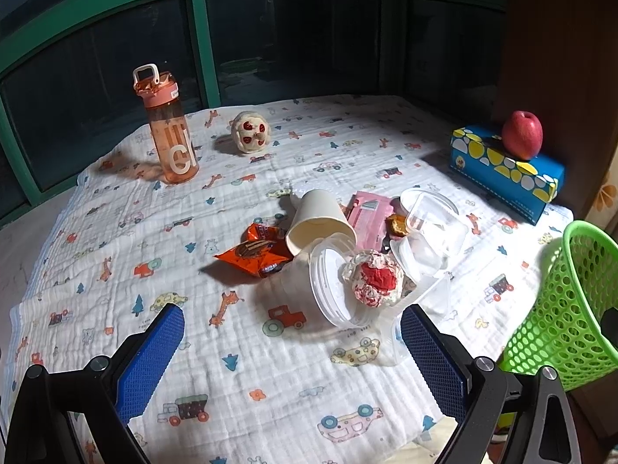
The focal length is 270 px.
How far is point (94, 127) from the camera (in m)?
0.533
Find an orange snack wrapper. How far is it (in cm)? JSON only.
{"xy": [262, 254], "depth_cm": 30.2}
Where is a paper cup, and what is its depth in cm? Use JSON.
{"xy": [321, 217], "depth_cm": 28.1}
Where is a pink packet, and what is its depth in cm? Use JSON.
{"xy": [372, 209], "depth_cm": 36.3}
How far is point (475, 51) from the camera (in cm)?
49.5
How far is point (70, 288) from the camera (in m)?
0.305
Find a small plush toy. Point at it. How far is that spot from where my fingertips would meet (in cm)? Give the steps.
Where the fingertips would meet: at (292, 300), depth: about 13.1 cm
Small plush toy: at (250, 128), depth: about 50.6 cm
Forward = object depth - fingertip depth = 50.6 - 13.1 = 37.5 cm
Right of the fingertips: about -8.4 cm
Down from the fingertips: about -23.7 cm
Total distance = sqrt(forward^2 + right^2 + down^2) = sqrt(37.5^2 + (-8.4)^2 + (-23.7)^2) = 45.1 cm
